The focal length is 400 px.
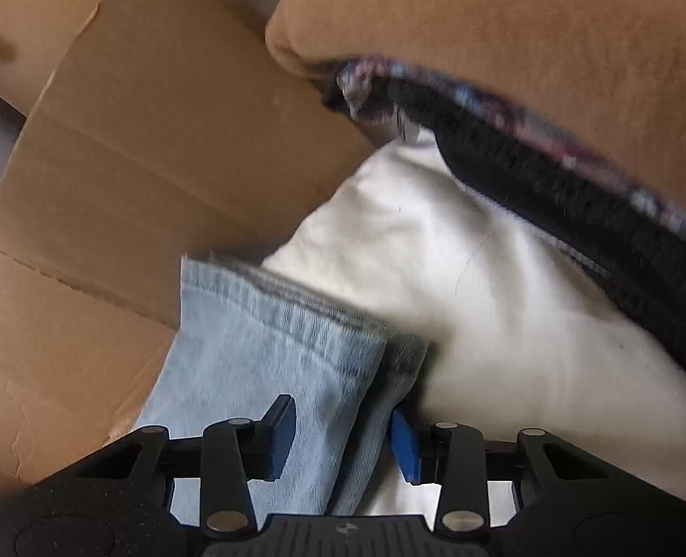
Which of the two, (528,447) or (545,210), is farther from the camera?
(545,210)

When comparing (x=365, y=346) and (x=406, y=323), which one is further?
(x=406, y=323)

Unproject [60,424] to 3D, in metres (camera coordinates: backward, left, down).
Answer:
(-0.396, 0.367, 0.178)

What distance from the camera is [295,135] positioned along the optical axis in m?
0.26

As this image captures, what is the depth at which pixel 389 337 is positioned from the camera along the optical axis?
0.491ft

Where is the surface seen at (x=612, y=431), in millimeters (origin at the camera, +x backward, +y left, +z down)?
(-91, -78, 42)

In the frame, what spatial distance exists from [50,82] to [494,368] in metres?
0.28

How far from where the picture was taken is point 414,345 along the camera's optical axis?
0.15 m

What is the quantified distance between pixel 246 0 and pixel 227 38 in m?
0.03

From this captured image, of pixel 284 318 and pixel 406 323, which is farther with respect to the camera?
pixel 284 318

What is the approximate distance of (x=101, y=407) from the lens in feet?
1.27

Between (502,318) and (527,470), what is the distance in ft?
0.25

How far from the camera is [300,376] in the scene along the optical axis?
0.607ft

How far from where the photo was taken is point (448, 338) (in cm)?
15.3

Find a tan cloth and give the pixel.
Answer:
(569, 42)

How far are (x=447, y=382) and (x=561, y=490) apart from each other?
83 mm

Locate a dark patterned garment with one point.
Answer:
(596,215)

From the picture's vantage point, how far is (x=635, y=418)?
0.09 metres

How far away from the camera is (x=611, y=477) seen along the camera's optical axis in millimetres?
60
